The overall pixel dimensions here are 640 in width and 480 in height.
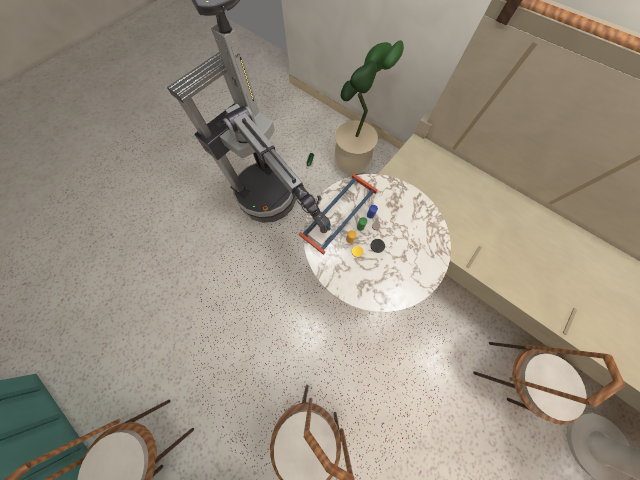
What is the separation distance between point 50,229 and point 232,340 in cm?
233.0

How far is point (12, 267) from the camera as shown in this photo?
7.391 ft

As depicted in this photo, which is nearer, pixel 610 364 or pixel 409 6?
pixel 610 364

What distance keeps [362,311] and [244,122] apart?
1783mm

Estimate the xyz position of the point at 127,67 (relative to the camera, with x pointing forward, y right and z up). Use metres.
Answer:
(3.240, -2.759, 2.472)

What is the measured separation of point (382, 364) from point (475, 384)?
0.784 m

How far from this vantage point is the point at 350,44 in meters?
2.213

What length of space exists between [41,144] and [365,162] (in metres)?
3.937

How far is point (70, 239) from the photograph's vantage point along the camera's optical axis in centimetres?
235.2

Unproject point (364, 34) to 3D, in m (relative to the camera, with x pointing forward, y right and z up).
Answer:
(2.061, 0.406, 1.873)

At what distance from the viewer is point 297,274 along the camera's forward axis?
222.4 cm

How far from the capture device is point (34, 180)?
2.598 metres

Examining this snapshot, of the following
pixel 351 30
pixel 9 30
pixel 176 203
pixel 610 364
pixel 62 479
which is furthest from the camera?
pixel 9 30

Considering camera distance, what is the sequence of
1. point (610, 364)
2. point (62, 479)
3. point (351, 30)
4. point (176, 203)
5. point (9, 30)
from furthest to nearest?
point (9, 30)
point (176, 203)
point (351, 30)
point (62, 479)
point (610, 364)

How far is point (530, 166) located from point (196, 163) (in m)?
3.158

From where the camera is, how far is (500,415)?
1.831m

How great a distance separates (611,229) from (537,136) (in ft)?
2.821

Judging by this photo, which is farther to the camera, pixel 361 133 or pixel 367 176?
pixel 361 133

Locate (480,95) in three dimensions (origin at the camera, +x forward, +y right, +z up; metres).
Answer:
(1.473, 1.046, 0.941)

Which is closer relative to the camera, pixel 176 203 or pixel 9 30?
pixel 176 203

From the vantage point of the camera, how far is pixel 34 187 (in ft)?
8.419

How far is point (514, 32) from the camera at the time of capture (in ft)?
3.855

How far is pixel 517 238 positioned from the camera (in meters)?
1.645
